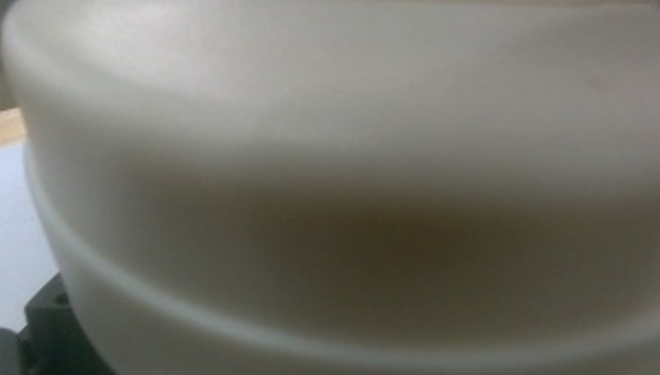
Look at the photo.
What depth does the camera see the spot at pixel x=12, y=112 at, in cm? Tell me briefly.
The camera sees the spot at pixel x=12, y=112 at a depth of 32.6 cm.
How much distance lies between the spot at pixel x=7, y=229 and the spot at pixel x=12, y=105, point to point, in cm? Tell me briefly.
From the spot at pixel x=7, y=229 to the spot at pixel x=12, y=105 it is 124.3 cm.
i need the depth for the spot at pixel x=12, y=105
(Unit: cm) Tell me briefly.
The spot at pixel x=12, y=105 sits 120.1 cm from the camera.
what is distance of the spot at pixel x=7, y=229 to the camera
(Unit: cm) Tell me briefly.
Along the camera's viewing axis, the spot at pixel x=7, y=229 is 19.1 cm out.
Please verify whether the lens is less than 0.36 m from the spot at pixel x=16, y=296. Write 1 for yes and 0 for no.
1
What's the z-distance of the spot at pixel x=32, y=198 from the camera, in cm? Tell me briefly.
From the viewpoint of this photo, the spot at pixel x=32, y=198 is 20.9 cm away.
